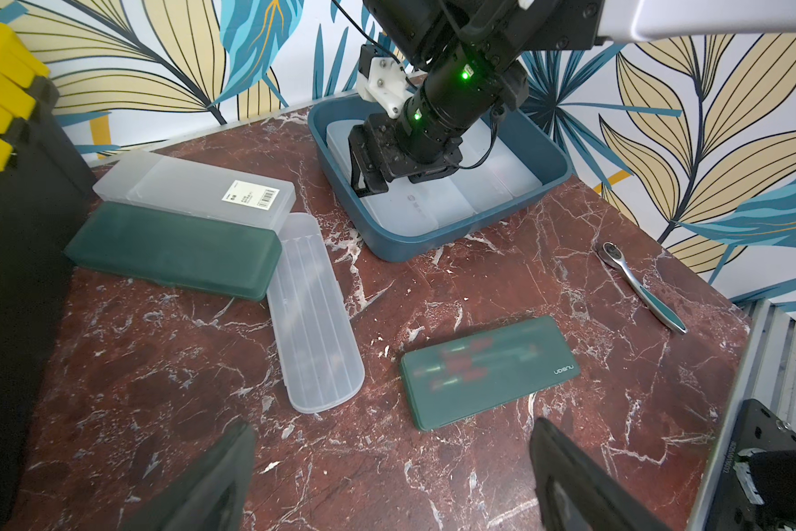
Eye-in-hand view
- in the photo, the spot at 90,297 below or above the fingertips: above
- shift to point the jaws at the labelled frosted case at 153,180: 11.0 inches to the left, 0.2 inches up
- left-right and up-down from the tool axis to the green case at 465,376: 3.0 inches to the right, 6.1 inches down
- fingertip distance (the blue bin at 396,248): 10.4 inches
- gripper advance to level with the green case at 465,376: 6.5 inches
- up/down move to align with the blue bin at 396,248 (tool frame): 2.4 inches down
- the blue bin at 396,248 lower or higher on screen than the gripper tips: higher
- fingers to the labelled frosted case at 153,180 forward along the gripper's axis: 11.6 inches
